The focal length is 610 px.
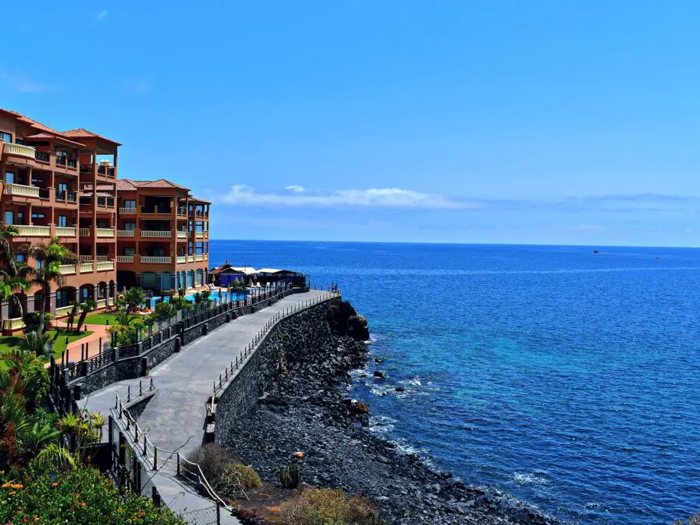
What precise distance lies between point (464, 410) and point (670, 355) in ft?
112

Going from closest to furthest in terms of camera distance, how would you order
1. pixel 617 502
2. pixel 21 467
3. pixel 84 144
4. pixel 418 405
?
pixel 21 467 < pixel 617 502 < pixel 418 405 < pixel 84 144

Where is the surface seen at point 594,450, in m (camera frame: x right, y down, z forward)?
(14.56, 11.23, 36.43)

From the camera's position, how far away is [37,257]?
42.8 metres

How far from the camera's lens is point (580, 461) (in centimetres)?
3480

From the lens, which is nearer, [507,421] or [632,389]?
[507,421]

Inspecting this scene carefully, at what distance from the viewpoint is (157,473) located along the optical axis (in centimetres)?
2064

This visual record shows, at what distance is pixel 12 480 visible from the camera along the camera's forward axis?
16989mm

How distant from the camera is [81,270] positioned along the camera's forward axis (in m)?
54.0

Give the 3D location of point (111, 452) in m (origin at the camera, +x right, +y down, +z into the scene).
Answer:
(-8.33, 6.65, 20.97)

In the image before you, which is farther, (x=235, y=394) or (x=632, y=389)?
(x=632, y=389)

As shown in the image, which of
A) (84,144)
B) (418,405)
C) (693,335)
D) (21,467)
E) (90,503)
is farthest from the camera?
(693,335)

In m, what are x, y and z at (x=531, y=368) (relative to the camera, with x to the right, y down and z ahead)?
(17.18, 10.04, 57.65)

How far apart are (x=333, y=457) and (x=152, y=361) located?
12.0 metres

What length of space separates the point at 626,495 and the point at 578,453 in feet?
16.5

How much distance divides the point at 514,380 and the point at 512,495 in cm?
2299

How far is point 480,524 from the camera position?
26.5 metres

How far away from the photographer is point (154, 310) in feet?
163

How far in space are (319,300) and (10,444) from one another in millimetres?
49684

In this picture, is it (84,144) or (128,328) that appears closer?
(128,328)

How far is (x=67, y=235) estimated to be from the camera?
5285 centimetres

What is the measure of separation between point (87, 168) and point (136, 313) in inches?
627

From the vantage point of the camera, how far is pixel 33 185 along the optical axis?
4929cm
